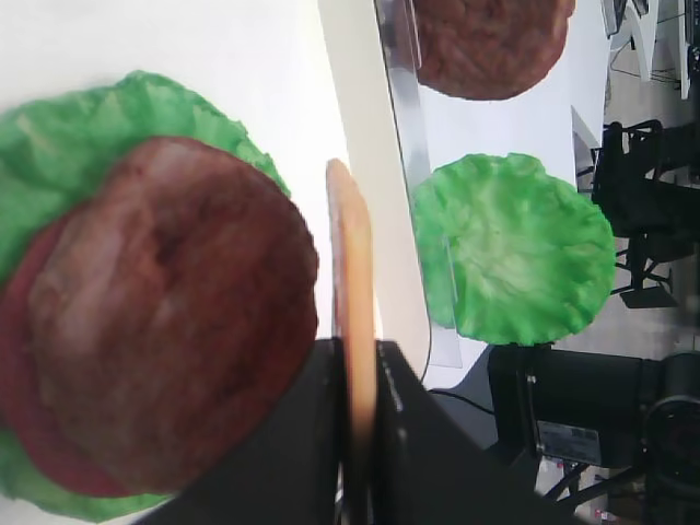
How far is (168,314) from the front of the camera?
127 mm

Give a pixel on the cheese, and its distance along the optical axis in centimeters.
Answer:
(352, 252), 9.5 centimeters

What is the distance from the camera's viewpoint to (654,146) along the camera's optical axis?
111.72 inches

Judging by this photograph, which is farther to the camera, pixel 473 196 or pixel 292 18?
pixel 473 196

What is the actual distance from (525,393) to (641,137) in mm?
2831

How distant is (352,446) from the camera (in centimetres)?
9.4

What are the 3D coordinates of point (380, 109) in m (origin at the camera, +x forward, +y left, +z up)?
(0.250, -0.013, 0.060)

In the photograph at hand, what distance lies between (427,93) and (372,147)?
0.318 ft

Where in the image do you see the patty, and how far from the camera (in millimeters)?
(163,316), 126 millimeters

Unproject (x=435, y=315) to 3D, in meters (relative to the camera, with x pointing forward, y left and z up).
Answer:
(0.302, -0.048, -0.043)

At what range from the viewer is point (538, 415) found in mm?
468

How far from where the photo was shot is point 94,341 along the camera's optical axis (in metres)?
0.112

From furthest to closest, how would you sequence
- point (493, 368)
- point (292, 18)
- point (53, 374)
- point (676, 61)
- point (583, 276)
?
1. point (676, 61)
2. point (493, 368)
3. point (583, 276)
4. point (292, 18)
5. point (53, 374)

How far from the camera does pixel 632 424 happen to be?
16.77 inches

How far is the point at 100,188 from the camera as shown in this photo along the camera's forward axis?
0.121m

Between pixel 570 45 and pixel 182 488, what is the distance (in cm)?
85.7

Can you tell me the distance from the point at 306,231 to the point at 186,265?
0.046 metres

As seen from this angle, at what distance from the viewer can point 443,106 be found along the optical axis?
1.156 feet

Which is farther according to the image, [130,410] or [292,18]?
[292,18]
